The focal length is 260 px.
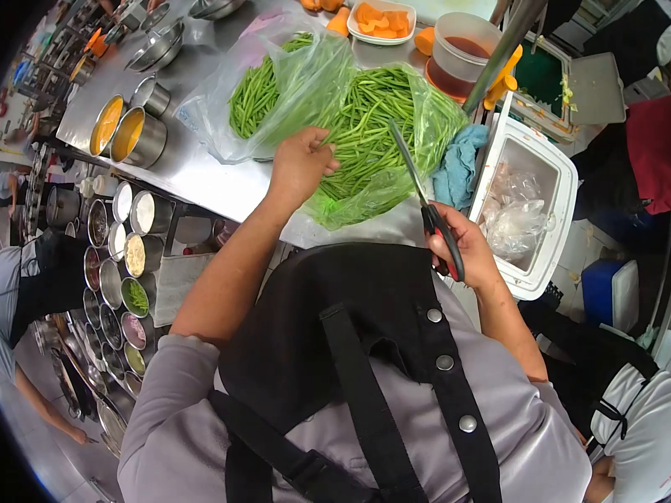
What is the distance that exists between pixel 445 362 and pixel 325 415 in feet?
0.334

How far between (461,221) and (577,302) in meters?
1.625

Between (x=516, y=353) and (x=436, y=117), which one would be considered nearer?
(x=516, y=353)

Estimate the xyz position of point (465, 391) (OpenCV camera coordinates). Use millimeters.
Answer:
(97, 110, 160)

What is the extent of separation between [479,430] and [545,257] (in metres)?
0.652

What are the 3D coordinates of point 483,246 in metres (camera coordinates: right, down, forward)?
(0.194, -0.006, 0.301)

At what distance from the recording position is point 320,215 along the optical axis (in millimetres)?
432

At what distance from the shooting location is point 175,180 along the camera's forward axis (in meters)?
0.529

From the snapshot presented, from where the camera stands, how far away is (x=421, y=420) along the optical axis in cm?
14.7

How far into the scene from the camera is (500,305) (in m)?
0.299

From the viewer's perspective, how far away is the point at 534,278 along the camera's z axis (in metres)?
0.566

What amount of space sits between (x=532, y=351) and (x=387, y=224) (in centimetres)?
33.2

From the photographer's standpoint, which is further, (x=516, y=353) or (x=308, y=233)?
(x=308, y=233)

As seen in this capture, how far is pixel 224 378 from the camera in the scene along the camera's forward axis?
189 mm

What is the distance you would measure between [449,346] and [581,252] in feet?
5.624

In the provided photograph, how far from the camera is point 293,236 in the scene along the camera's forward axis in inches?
18.82

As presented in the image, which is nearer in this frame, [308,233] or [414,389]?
[414,389]

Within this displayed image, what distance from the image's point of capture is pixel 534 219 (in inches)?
21.33

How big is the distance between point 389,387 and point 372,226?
32.4 cm

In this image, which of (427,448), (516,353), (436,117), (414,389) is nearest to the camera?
(427,448)

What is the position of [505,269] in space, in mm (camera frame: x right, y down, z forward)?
(458, 52, 591)

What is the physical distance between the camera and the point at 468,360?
0.182 m

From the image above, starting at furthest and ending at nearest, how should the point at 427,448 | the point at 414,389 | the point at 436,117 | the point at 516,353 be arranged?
1. the point at 436,117
2. the point at 516,353
3. the point at 414,389
4. the point at 427,448
